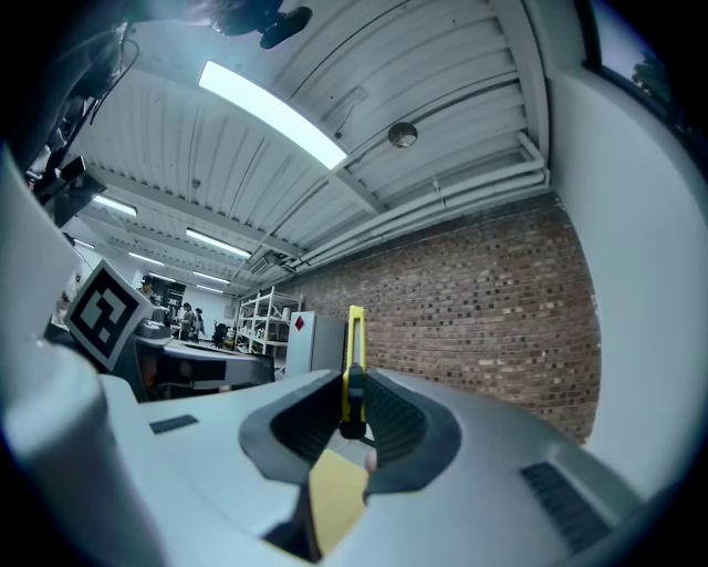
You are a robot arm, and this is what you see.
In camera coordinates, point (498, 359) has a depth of 1.03 m.
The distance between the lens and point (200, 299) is 4.22 m.
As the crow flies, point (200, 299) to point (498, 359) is 6.92 m.
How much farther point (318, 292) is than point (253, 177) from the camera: 1.31 m.
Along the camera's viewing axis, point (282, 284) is 3.96 m out.
